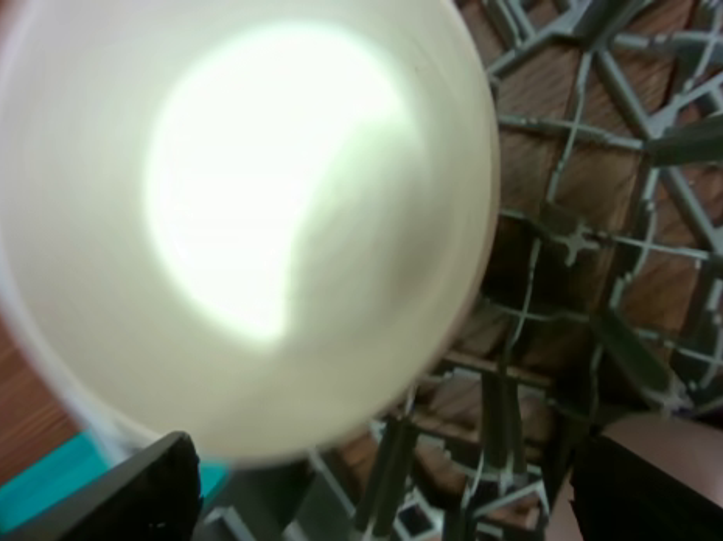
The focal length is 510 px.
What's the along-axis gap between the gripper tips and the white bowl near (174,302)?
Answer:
5.0 cm
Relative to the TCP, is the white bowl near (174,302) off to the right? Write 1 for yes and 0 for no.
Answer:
0
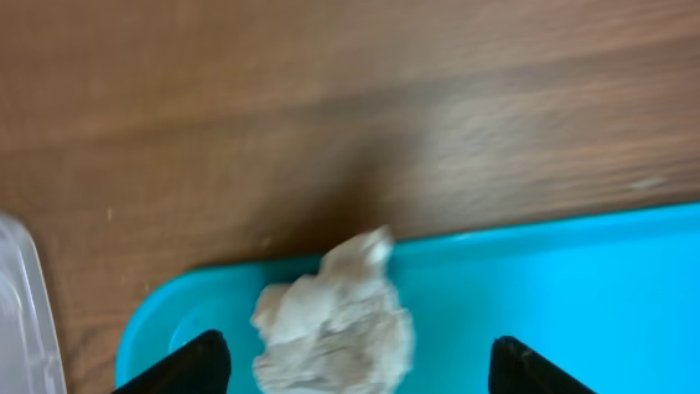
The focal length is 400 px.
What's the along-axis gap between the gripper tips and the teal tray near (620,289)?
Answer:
6.2 cm
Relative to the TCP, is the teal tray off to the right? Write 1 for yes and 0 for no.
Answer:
1
